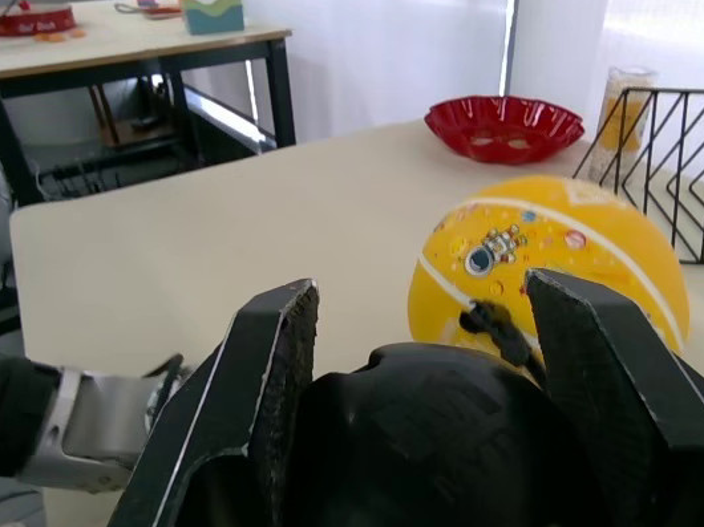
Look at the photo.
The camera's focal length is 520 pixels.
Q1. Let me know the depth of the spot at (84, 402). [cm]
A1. 28.8 centimeters

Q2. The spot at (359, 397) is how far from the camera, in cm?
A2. 7.5 centimeters

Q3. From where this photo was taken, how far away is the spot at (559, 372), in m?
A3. 0.083 meters

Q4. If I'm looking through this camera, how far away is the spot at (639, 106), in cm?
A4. 62.5 centimeters

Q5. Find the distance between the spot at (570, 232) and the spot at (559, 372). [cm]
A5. 21.0 centimeters

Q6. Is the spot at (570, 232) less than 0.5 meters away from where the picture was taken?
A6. yes

